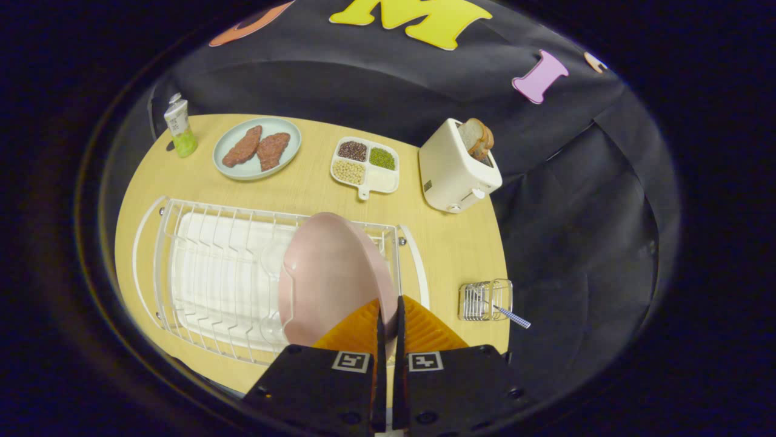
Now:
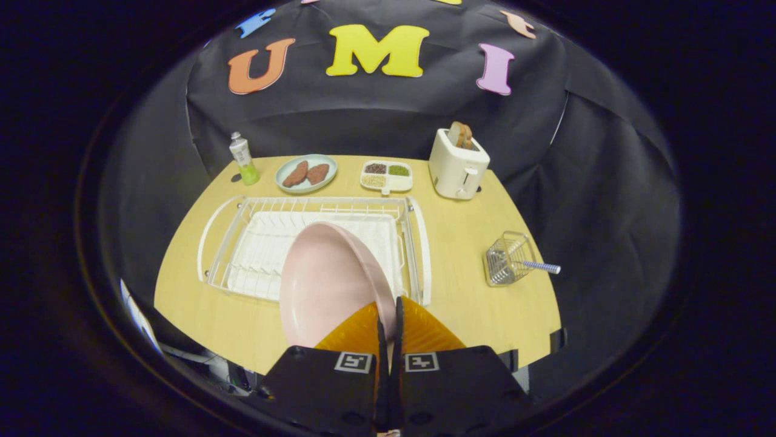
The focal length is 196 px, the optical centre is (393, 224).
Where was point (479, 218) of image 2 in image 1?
[463, 240]
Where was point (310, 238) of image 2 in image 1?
hidden
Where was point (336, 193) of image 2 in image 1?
[294, 186]
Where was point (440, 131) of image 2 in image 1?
[451, 123]
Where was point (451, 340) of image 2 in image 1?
on the gripper
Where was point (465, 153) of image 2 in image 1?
[480, 170]
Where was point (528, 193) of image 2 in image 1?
[504, 193]
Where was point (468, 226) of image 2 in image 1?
[450, 250]
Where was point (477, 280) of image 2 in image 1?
[450, 315]
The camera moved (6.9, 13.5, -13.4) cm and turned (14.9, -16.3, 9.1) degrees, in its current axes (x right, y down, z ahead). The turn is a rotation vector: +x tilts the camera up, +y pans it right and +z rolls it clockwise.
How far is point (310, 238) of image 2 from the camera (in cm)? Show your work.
Match in image 1: hidden, so can't triangulate
Estimated depth ≈ 21.8 cm
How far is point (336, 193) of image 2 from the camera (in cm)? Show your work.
Match in image 1: (294, 186)
Lens distortion: too large to triangulate
Estimated depth ≈ 53.9 cm
